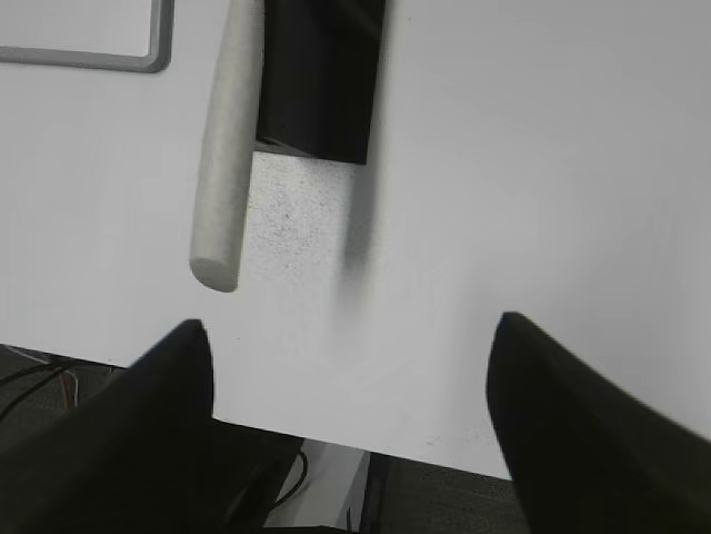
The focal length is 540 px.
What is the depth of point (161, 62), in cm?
35.8
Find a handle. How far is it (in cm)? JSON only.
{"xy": [222, 145], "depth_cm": 21.0}
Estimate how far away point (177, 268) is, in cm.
36.9
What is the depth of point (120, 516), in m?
0.076
